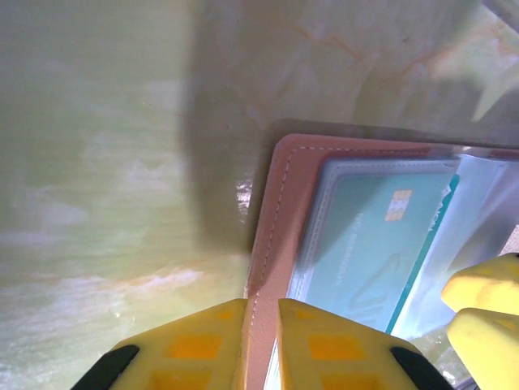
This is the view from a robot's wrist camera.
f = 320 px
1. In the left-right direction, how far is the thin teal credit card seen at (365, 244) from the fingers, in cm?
right: 3.4 cm
